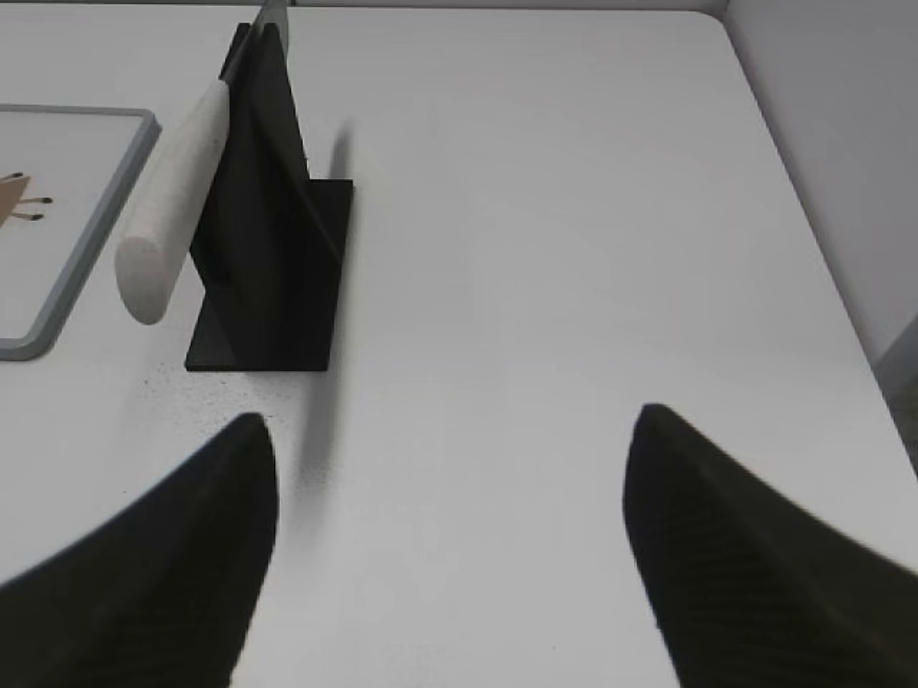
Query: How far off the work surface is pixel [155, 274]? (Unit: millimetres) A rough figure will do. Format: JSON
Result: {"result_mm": 141}
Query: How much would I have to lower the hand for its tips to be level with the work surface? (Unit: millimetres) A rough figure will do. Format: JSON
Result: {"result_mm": 214}
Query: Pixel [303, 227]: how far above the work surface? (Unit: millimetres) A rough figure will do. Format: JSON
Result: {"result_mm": 36}
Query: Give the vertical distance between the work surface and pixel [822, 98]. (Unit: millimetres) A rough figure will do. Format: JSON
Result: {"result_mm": 42}
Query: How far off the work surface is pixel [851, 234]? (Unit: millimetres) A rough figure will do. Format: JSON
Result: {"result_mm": 15}
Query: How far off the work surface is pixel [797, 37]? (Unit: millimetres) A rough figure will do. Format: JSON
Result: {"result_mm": 48}
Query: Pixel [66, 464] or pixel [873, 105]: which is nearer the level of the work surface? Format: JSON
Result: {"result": "pixel [66, 464]"}
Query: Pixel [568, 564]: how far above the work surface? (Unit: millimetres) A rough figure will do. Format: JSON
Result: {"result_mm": 0}
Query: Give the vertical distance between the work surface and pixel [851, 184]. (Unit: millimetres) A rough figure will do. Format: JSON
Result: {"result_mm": 32}
